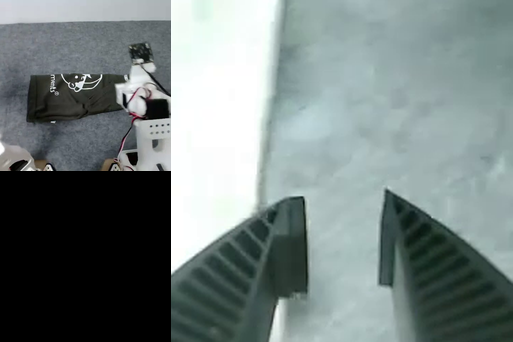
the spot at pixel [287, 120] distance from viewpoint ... 22.5 centimetres
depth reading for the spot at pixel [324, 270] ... 24.0 centimetres
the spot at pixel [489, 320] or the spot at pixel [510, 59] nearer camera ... the spot at pixel [489, 320]
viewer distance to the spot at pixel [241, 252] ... 11.3 centimetres
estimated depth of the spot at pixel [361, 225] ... 23.4 centimetres
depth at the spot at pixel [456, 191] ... 22.8 centimetres
